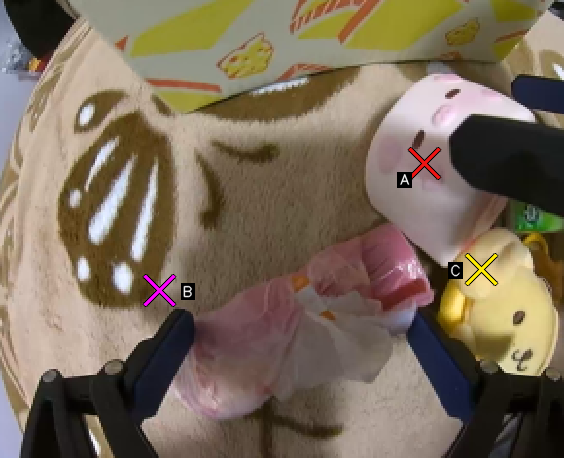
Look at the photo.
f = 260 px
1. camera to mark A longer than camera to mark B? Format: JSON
{"value": false}
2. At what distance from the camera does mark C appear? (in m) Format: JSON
{"value_m": 0.08}
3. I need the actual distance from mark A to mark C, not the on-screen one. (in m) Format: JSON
{"value_m": 0.05}
